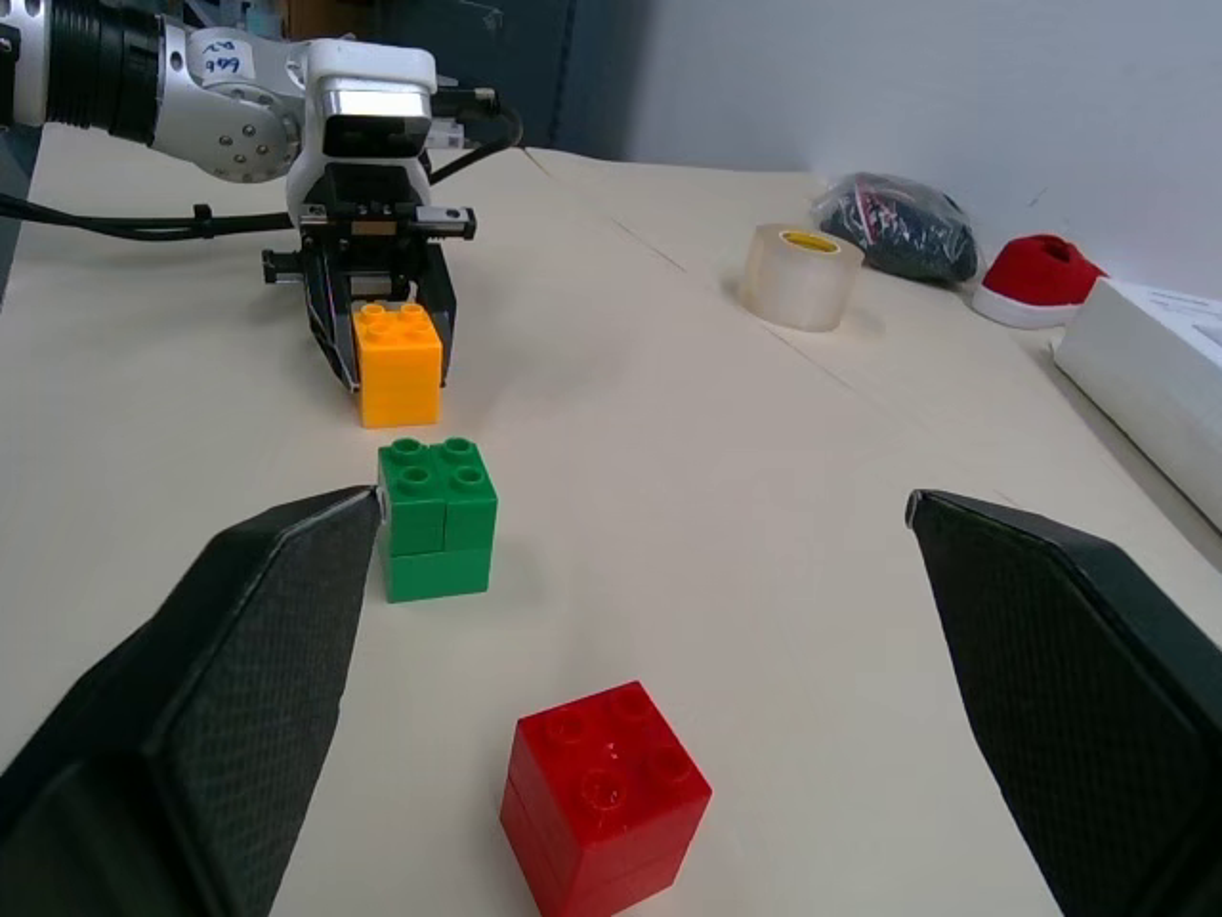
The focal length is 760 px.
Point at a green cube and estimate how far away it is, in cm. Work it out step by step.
Pixel: (461, 467)
Endpoints: (446, 496), (493, 490)
Apparent size = √((493 - 446)² + (496 - 490)²) = 47 px
Actual size ≈ 1.4 cm
Distance = focal length × actual size / apparent size = 760 × 1.4 / 47 = 22.6 cm
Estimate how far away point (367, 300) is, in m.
0.332
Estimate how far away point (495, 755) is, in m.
0.193
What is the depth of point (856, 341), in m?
0.493
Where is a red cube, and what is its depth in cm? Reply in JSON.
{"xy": [604, 803], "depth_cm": 14.4}
